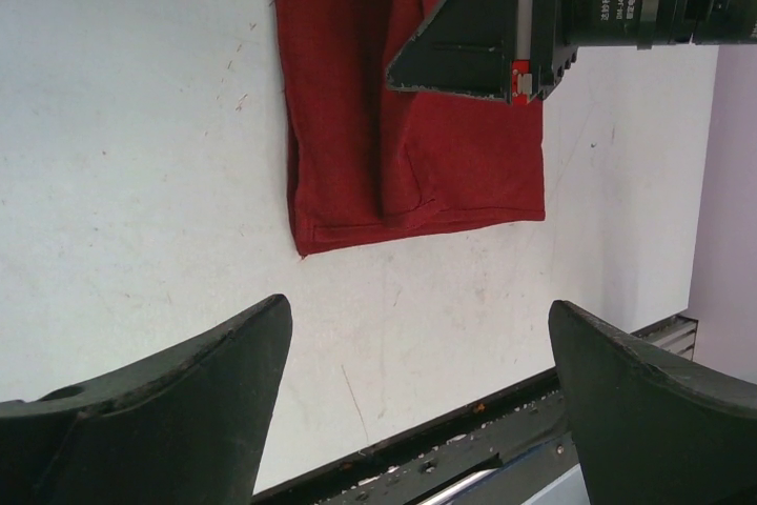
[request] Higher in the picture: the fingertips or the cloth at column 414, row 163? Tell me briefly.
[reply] In the picture, the cloth at column 414, row 163 appears higher than the fingertips.
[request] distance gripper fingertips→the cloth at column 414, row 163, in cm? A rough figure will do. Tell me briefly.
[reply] The distance separating the cloth at column 414, row 163 from the fingertips is 21 cm.
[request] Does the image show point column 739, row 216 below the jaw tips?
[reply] No.
